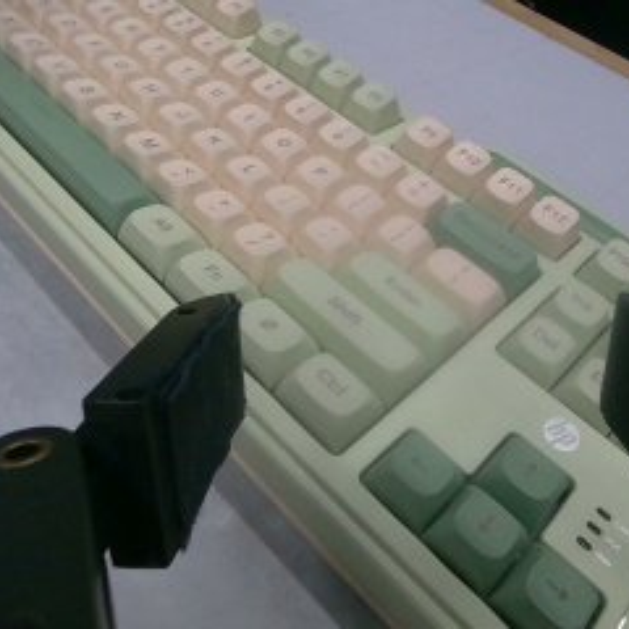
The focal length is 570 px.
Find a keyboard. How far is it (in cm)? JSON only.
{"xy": [192, 150], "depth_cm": 19.3}
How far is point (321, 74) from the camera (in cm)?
22.7
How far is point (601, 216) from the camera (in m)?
0.214
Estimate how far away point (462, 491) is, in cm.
13.4
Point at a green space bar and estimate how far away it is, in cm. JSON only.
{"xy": [72, 155], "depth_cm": 17.7}
